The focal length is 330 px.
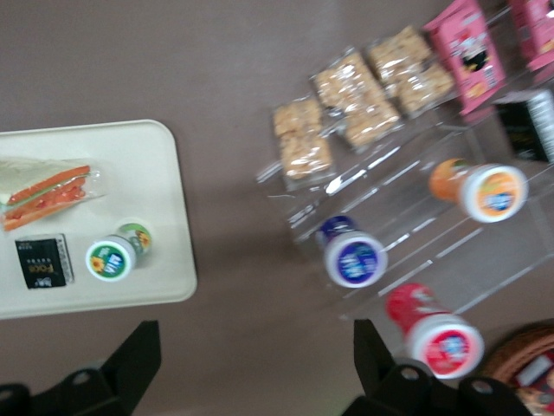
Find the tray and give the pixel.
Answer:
(112,165)

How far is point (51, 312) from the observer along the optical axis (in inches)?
19.81

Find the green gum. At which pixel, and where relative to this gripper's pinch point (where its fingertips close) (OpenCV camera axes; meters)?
(112, 257), offset (-0.194, 0.006, 0.246)

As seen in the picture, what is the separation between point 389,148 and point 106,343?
20.64 inches

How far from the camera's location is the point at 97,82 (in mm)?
432

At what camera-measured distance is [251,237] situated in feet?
1.615

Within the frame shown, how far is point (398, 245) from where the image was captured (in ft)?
1.658

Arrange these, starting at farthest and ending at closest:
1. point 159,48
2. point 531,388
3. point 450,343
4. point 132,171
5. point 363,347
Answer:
point 531,388, point 132,171, point 159,48, point 450,343, point 363,347

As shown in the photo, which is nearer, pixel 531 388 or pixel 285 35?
pixel 285 35

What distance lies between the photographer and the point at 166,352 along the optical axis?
53.2cm

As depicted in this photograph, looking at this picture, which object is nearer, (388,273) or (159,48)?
(159,48)

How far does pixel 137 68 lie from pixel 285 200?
26.3cm

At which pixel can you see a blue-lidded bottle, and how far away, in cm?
[353,255], 32.0 cm

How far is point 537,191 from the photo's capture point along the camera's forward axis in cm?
49.5

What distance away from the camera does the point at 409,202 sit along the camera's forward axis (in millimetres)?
489

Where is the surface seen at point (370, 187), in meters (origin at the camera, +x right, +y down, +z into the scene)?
(0.130, -0.030, 0.481)

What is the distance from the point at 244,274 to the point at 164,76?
297mm

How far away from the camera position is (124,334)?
0.520 m

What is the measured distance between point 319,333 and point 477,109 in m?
0.395

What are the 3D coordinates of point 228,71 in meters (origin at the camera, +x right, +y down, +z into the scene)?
(-0.068, -0.180, 0.436)
